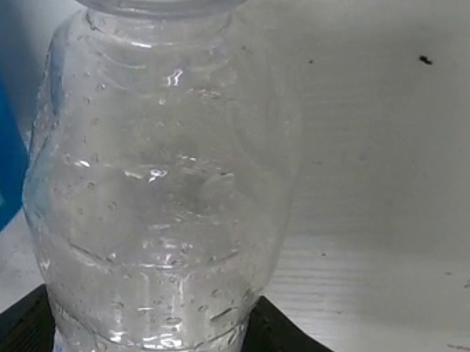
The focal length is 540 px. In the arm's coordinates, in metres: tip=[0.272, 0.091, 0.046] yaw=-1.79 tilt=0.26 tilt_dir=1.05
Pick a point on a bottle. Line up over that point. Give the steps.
Bottle: at (161, 176)
Going straight down, the gripper lands at: (149, 299)
Gap right in the picture ≈ 0.004 m
Gap up in the picture ≈ 0.049 m
Picture right, in the arm's axes = (cos(yaw), sin(yaw)) = (cos(-1.79), sin(-1.79)) = (-0.217, -0.976)
Picture up, in the arm's axes = (-sin(yaw), cos(yaw)) = (0.976, -0.217)
Move = gap right × picture right + gap up × picture up = 0.004 × (-0.217, -0.976) + 0.049 × (0.976, -0.217) = (0.047, -0.015) m
New position = tip + move = (0.272, 0.091) + (0.047, -0.015) = (0.319, 0.076) m
Distance to move = √(0.047² + (-0.015)²) = 0.049 m
Lined up already (within 0.02 m)? 0.049 ≥ 0.02, so no
